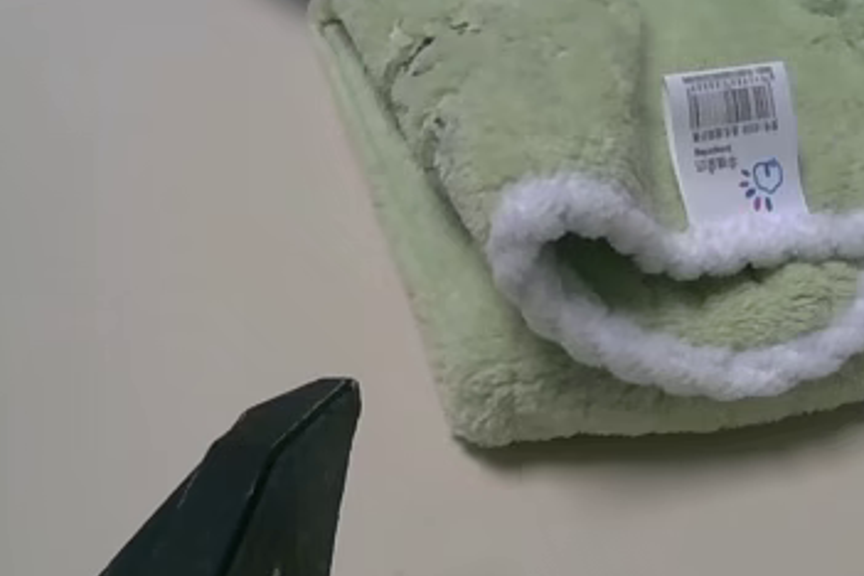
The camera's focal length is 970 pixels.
measured depth of the green towel at (498, 62): 194mm
the small white label at (727, 116) est. width: 24mm
range to the small white label at (727, 116): 185mm
